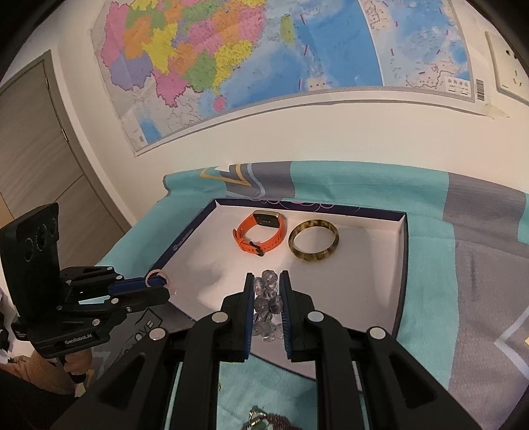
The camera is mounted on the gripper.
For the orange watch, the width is 6.8 centimeters.
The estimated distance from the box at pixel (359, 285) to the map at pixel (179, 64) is 47.7 centimeters.
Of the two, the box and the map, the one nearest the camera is the box.
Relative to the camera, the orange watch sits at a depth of 27.8 centimeters.
